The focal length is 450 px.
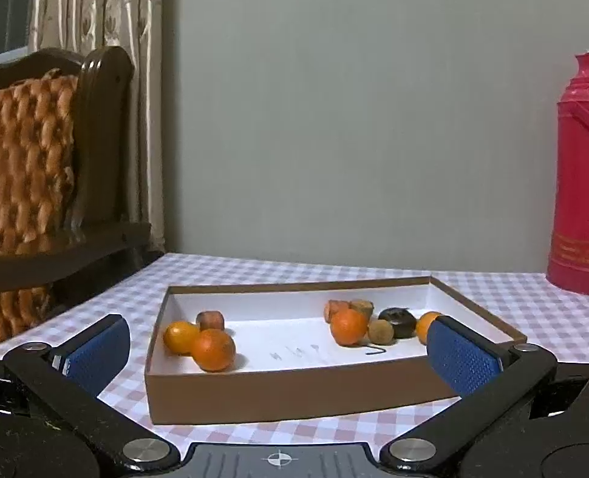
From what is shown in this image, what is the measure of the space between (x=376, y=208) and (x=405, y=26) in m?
0.331

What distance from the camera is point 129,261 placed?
0.794 meters

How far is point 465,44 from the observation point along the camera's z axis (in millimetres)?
700

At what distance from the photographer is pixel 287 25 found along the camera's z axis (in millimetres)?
769

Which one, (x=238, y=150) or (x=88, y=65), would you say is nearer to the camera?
(x=88, y=65)

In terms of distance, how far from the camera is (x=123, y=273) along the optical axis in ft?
2.525

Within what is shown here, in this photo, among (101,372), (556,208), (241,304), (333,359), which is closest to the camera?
(101,372)

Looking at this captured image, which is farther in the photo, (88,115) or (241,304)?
(88,115)

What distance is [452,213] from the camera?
762 mm

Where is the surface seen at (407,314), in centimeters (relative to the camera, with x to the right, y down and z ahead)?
(12.5, 8.5, 49.3)

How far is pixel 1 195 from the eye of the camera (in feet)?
2.361

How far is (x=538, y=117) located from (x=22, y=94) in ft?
3.157

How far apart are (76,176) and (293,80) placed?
1.384 ft

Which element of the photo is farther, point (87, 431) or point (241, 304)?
point (241, 304)

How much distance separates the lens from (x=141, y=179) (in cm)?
83.5

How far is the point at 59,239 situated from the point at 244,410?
0.457 m

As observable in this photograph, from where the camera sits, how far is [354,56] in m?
0.753

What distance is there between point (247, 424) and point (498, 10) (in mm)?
756

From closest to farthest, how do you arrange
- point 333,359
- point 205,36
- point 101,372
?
point 101,372 < point 333,359 < point 205,36

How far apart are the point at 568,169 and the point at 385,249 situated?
0.350m

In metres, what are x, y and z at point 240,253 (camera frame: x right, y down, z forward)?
(-0.105, 0.028, 0.874)

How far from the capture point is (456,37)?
0.701 meters

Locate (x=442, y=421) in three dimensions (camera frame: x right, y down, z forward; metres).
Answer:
(0.025, 0.032, 0.071)
